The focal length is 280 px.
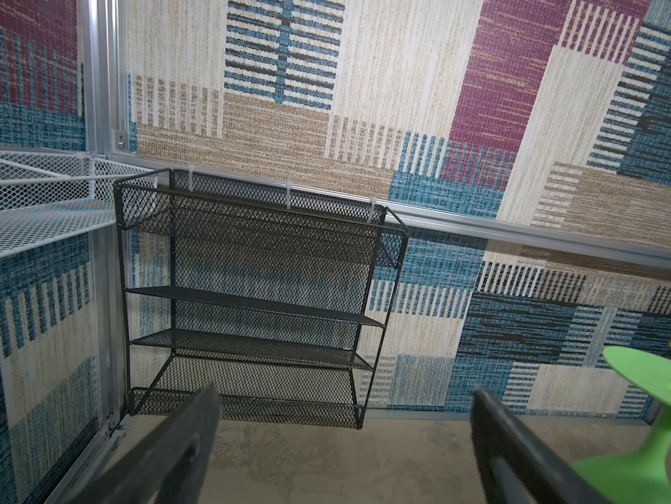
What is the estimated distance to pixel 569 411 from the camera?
665 mm

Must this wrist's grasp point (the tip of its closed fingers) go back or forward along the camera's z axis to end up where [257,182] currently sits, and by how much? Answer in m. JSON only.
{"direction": "forward", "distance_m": 0.320}

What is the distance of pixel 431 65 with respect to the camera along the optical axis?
421 millimetres

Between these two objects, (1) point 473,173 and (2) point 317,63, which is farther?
(1) point 473,173

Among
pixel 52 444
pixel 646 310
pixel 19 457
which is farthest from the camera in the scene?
pixel 646 310

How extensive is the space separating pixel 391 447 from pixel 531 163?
0.531m

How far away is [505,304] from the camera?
57.4 centimetres

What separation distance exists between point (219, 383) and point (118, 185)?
343 millimetres

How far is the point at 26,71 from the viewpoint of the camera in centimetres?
30.0

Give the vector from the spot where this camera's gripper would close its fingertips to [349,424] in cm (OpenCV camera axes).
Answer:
(1.8, 19.6, 33.8)

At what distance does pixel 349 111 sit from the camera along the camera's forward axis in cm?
43.3

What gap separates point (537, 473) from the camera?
0.204 feet

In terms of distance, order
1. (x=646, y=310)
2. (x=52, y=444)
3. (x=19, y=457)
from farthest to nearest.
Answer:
1. (x=646, y=310)
2. (x=52, y=444)
3. (x=19, y=457)

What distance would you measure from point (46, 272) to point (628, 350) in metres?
0.584

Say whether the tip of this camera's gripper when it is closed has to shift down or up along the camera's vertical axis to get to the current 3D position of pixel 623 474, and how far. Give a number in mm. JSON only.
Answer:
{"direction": "down", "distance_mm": 89}

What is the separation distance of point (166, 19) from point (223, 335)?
0.447 m

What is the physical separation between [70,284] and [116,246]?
72 millimetres

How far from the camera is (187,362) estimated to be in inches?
19.51

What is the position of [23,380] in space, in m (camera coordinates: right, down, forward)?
(-0.365, 0.141, 0.348)

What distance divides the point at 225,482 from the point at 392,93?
58.8cm

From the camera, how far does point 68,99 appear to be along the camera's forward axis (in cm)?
35.7

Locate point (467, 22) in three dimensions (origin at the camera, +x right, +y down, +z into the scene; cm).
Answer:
(19.8, -32.2, 40.7)

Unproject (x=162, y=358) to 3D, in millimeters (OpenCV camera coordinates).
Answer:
(-296, 171, 501)

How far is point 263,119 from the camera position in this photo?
0.427 metres

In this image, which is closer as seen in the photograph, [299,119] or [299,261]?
[299,119]

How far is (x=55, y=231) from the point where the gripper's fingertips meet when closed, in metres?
0.296
